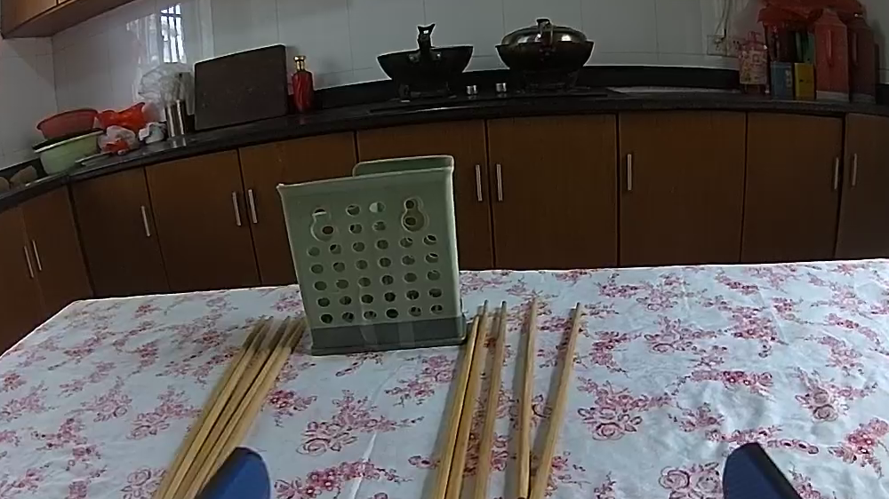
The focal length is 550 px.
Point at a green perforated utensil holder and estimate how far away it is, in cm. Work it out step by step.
Pixel: (370, 237)
Opposite edges: (294, 261), (456, 248)
Apparent size = √((456 − 294)² + (261 − 248)²) = 163 px
True size ≈ 12.8 cm
Distance = focal length × true size / apparent size = 550 × 12.8 / 163 = 43.2 cm
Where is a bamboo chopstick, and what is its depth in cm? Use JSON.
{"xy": [578, 312], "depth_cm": 47.3}
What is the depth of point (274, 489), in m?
0.283
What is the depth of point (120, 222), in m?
1.562
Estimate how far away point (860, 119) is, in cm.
146.6
